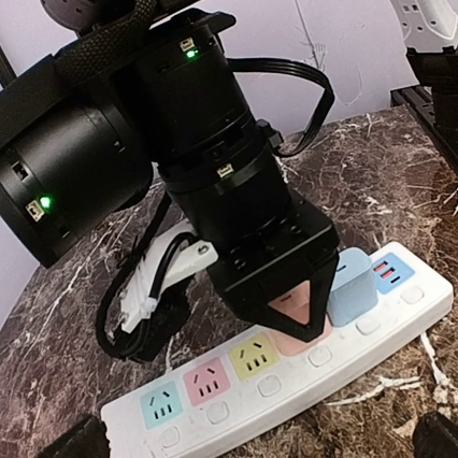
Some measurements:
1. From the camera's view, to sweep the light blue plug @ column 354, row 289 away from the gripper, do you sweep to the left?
no
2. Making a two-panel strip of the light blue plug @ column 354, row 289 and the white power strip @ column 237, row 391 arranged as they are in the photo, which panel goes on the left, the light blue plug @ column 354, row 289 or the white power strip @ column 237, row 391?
the white power strip
